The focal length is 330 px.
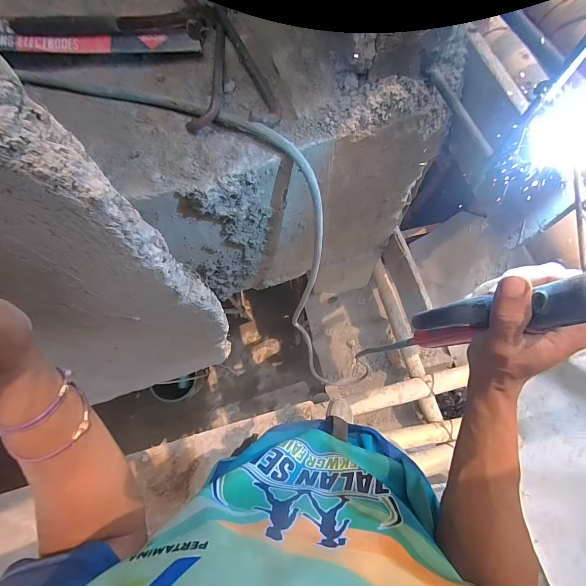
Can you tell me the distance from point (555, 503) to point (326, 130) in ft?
5.776

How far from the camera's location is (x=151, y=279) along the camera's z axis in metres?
0.249

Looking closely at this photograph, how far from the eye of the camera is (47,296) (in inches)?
8.75

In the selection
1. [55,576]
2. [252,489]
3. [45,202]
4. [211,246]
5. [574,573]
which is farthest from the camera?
[574,573]

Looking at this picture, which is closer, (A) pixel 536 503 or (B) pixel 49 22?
(B) pixel 49 22

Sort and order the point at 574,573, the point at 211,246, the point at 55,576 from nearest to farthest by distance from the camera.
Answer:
the point at 55,576
the point at 211,246
the point at 574,573

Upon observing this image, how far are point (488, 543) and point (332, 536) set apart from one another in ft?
0.495

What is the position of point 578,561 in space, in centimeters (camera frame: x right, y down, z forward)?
(111.6, 104.7, 128.5)

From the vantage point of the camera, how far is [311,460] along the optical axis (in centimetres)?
38.1

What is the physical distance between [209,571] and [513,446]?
0.263 metres

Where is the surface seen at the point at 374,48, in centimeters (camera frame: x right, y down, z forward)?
(7.4, -22.4, 30.1)

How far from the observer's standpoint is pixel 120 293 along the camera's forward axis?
25.6 cm

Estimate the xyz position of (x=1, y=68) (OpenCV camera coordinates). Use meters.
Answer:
(-0.101, -0.078, 0.115)

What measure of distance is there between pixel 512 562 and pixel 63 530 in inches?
14.94

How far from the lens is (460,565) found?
0.961ft

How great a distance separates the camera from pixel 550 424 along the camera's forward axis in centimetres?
134.6

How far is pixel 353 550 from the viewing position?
0.743 feet

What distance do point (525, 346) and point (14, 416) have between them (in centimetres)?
35.7

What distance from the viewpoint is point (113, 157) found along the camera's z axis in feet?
1.147

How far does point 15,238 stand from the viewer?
165 mm

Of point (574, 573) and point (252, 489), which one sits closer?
point (252, 489)

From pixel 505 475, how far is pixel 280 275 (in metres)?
0.500

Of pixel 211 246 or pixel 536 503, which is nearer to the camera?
pixel 211 246
